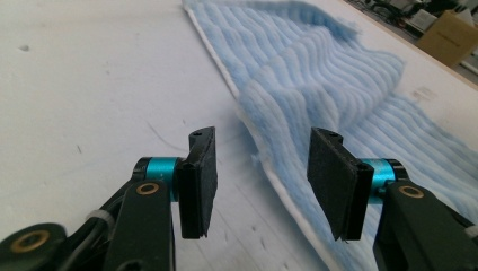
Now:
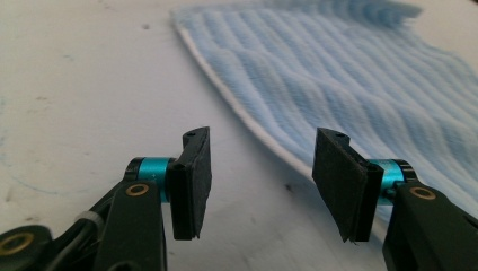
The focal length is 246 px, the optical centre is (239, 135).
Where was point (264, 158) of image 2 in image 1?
hidden
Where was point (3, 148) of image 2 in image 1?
out of view
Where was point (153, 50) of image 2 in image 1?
[32, 72]
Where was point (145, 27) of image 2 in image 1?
[25, 48]
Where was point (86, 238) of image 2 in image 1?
on the gripper
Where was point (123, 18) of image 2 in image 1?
out of view
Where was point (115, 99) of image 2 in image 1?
out of view
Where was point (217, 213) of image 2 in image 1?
hidden
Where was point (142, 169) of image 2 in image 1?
on the gripper
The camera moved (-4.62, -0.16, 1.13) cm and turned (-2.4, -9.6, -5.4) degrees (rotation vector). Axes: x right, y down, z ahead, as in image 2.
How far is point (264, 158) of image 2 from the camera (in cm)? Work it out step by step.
Same point in image 1: hidden, so can't triangulate
Depth by eye ~ 13.9 cm
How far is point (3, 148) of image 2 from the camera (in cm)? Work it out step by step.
Same point in image 1: out of view, so can't triangulate
Depth by eye ~ 11.2 cm
